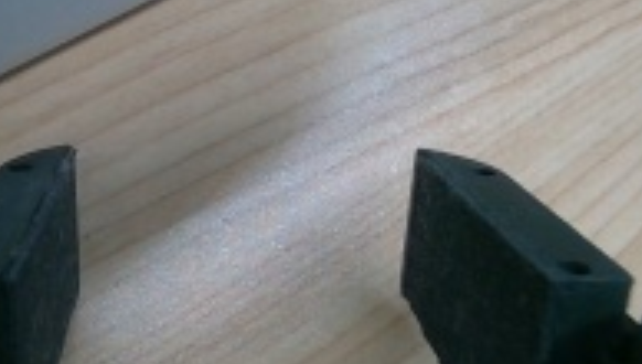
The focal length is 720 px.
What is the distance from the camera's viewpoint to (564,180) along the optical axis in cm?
13.4

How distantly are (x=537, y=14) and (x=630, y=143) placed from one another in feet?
0.101

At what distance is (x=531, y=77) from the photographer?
14.4 cm

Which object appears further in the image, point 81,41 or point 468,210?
point 81,41

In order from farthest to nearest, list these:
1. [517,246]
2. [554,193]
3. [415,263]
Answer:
[554,193] > [415,263] > [517,246]

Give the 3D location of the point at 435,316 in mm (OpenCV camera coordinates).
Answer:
(14, 17, 97)

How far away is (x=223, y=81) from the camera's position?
0.127 metres

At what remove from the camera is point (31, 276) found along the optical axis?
6.9 centimetres

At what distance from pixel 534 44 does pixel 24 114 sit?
0.097 m

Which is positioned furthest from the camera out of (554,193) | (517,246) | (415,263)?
(554,193)

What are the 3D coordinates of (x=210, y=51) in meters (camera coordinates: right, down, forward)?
(-0.020, -0.024, 0.129)

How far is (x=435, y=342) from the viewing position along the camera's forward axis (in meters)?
0.104

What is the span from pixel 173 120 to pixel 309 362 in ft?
0.150

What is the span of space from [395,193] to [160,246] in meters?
0.040

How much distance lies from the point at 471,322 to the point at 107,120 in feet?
0.220

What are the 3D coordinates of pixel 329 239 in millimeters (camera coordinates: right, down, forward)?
(1, 9, 118)

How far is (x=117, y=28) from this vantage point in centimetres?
12.7

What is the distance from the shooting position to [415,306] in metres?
0.113

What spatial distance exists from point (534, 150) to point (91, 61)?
80 mm

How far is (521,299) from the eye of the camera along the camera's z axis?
0.249ft

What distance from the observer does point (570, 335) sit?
7.3cm

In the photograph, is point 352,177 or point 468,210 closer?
point 468,210

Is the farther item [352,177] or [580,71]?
[580,71]
